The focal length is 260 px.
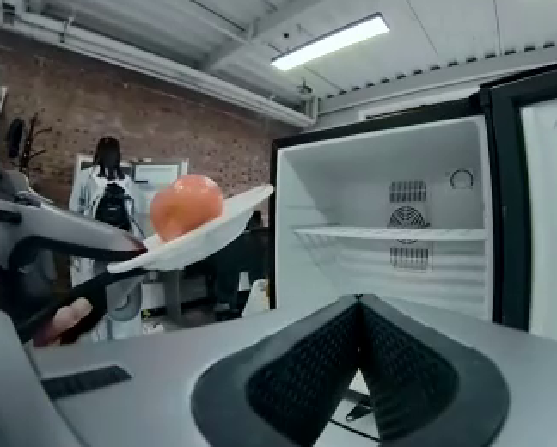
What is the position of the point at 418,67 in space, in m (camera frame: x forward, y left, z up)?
(2.495, -1.663, 1.917)

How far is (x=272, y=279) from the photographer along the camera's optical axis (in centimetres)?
52.5

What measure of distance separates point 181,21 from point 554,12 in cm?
371.4

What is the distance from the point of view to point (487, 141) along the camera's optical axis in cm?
22.6

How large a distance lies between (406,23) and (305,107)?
2.283 metres

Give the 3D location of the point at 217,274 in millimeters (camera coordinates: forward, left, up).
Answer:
(2234, 502, -416)

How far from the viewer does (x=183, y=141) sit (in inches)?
116.52

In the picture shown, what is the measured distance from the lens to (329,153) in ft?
1.559

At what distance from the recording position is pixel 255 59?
9.042 feet

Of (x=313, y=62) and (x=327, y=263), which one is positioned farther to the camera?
(x=313, y=62)

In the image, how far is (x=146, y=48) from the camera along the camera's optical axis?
104.63 inches

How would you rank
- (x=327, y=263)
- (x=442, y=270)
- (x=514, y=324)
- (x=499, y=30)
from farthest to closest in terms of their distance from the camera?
(x=499, y=30), (x=327, y=263), (x=442, y=270), (x=514, y=324)

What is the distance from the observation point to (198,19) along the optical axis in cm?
213.3

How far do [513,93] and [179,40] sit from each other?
329.4 centimetres

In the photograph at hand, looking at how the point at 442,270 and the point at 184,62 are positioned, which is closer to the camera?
the point at 442,270

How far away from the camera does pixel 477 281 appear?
40.4cm

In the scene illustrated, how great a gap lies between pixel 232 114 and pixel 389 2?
238.1 centimetres

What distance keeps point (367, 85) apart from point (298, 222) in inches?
134.98

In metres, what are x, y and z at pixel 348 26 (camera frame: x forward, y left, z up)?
(1.586, -0.458, 1.507)

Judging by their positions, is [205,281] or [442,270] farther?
[205,281]

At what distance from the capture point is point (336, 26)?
2008mm

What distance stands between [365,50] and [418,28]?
67.1cm

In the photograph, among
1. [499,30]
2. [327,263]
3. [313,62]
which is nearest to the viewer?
[327,263]
